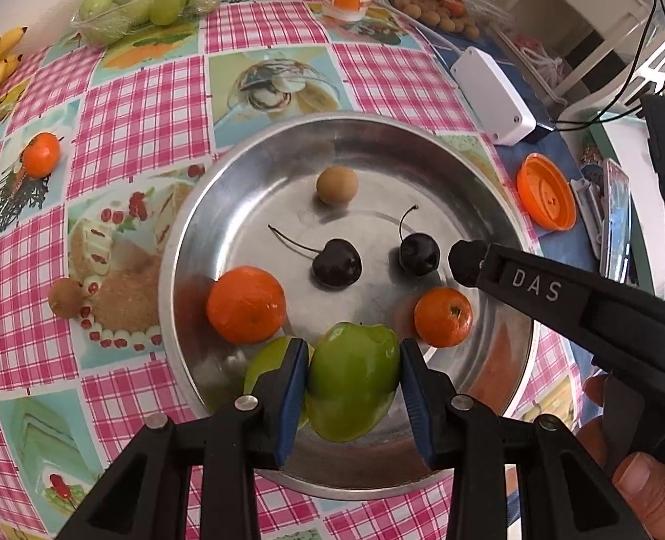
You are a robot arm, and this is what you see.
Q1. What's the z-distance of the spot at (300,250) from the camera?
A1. 18.2 cm

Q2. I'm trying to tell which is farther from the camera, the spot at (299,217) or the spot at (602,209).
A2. The spot at (602,209)

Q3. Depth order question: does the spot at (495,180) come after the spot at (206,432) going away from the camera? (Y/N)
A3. Y

